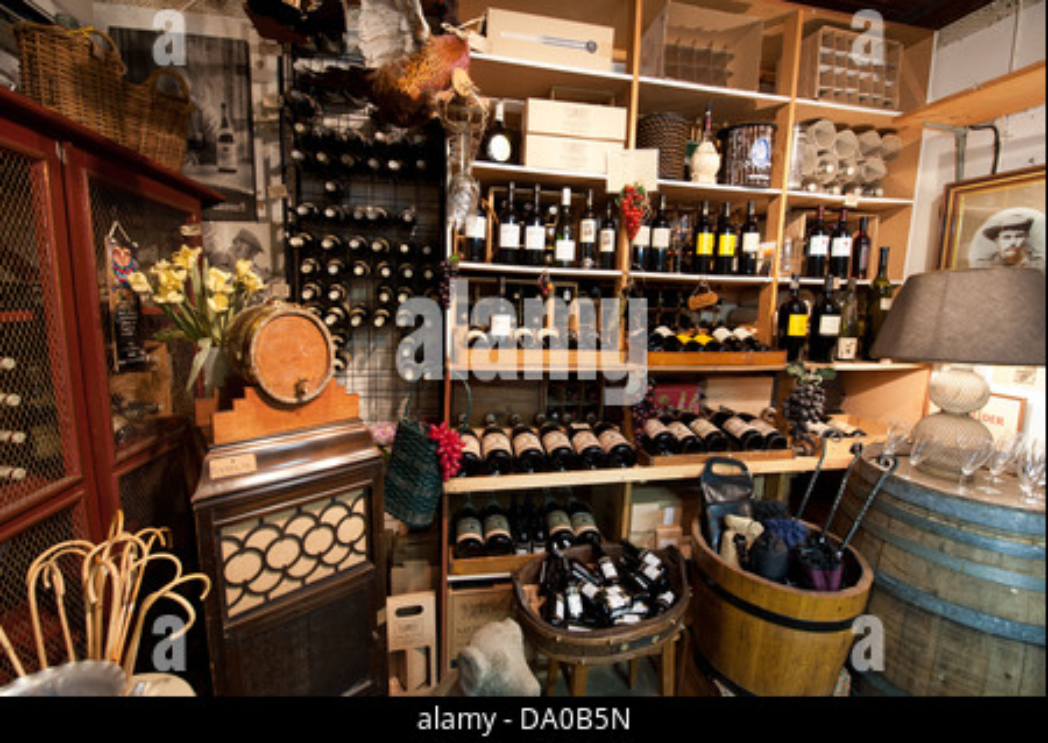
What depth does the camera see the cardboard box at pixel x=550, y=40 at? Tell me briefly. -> Close to 5.4 ft.
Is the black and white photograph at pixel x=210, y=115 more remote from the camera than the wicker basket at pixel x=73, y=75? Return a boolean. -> true
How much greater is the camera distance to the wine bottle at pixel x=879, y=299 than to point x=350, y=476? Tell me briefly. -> by 2.2 ft
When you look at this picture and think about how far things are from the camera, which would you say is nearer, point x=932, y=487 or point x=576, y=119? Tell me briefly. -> Point x=932, y=487.
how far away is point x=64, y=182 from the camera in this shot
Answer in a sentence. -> I'd estimate 3.8 ft.
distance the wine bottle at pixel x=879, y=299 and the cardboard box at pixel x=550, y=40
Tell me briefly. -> Approximately 4.8 ft.
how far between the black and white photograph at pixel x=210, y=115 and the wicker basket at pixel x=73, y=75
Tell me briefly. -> Best guess: 2.3 ft.
